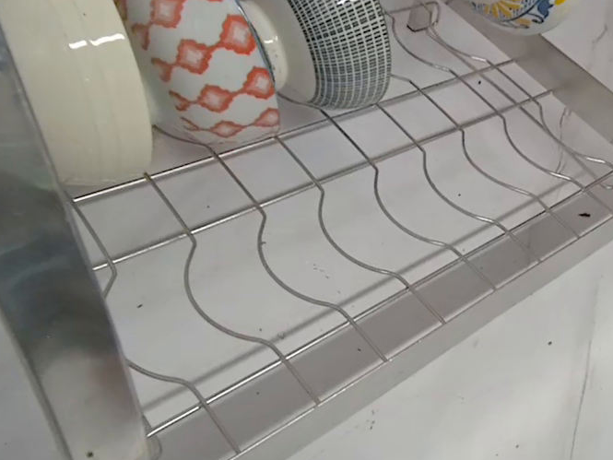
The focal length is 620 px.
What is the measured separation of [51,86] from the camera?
0.924 feet

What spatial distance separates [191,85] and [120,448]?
182 mm

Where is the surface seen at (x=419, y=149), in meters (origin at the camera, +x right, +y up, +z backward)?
(0.085, 0.054, -0.445)

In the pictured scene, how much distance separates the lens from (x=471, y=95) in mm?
504

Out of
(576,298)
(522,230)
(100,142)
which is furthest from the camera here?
(522,230)

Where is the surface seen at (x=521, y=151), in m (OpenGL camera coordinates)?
(0.168, 0.057, -0.462)

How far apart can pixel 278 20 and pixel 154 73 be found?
76mm

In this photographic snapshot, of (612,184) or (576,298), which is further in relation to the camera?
(612,184)

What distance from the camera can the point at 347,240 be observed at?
0.386 metres

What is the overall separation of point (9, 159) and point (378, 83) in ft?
0.861

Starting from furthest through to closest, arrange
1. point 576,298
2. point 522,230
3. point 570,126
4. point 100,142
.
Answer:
point 570,126
point 522,230
point 576,298
point 100,142

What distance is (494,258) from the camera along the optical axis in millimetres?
384

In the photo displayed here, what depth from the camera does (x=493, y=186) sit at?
17.06 inches

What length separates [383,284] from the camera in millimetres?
364

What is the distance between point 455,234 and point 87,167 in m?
0.214

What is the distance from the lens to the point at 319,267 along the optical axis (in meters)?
0.369

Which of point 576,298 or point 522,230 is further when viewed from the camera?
point 522,230

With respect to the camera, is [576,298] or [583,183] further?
[583,183]

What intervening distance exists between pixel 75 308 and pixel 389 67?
25.9 centimetres

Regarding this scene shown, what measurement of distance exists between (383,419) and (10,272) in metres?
0.206

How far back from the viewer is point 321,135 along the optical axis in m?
0.446

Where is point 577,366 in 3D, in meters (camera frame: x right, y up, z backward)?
(0.160, -0.075, -0.338)

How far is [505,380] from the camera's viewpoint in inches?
12.91
